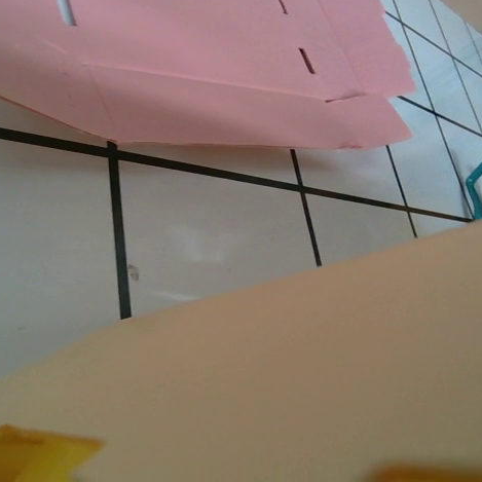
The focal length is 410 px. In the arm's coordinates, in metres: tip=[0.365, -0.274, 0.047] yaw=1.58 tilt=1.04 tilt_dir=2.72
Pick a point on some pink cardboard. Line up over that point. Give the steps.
Pink cardboard: at (214, 61)
Spot straight below the gripper: (133, 395)
Offset right in the image ≈ 0.026 m
Offset up in the image ≈ 0.149 m
Image right, in the arm's axes = (cos(yaw), sin(yaw)) = (cos(1.58), sin(1.58)) = (-0.009, 1.000)
Image up, in the arm's axes = (-sin(yaw), cos(yaw)) = (-1.000, -0.009)
Move = offset right × image right + offset up × image up = 0.026 × (-0.009, 1.000) + 0.149 × (-1.000, -0.009) = (-0.149, 0.025) m
New position = tip + move = (0.365, -0.274) + (-0.149, 0.025) = (0.216, -0.249) m
Length of the move = √((-0.149)² + 0.025²) = 0.151 m
Lined up to begin with (within 0.02 m)? 0.151 ≥ 0.02, so no
